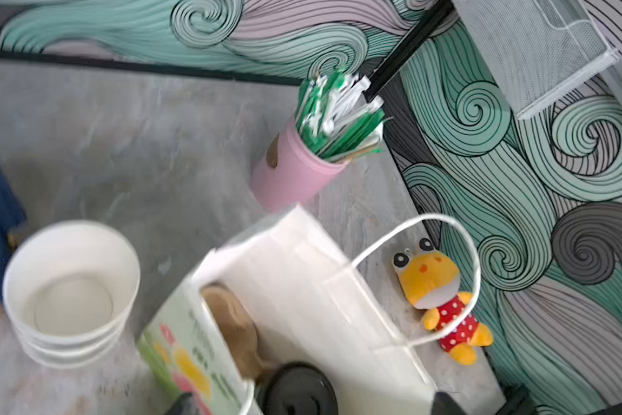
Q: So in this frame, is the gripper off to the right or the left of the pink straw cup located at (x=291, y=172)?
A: Right
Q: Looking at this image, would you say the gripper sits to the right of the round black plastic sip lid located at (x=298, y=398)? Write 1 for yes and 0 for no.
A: 1
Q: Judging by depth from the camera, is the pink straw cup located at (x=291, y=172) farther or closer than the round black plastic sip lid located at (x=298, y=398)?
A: Farther
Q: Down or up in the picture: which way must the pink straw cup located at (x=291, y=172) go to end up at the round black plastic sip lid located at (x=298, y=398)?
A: Down
